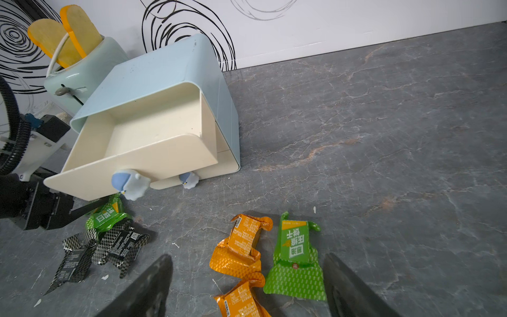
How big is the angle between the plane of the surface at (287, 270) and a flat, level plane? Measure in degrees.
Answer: 10
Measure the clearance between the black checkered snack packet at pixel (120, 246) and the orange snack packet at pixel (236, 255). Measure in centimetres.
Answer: 11.5
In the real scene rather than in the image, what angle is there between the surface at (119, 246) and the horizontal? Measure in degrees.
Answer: 2
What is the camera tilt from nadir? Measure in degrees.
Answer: 40
